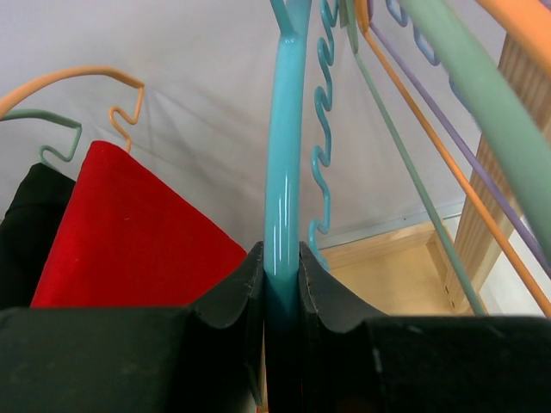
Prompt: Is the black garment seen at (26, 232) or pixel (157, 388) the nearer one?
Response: Pretty sure it's pixel (157, 388).

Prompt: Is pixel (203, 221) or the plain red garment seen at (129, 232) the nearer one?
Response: Pretty sure it's the plain red garment seen at (129, 232).

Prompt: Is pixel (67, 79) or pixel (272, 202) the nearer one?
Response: Pretty sure it's pixel (272, 202).

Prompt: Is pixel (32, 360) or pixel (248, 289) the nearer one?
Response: Pretty sure it's pixel (32, 360).

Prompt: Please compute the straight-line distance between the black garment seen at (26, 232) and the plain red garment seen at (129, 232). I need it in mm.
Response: Somewhere around 98 mm.

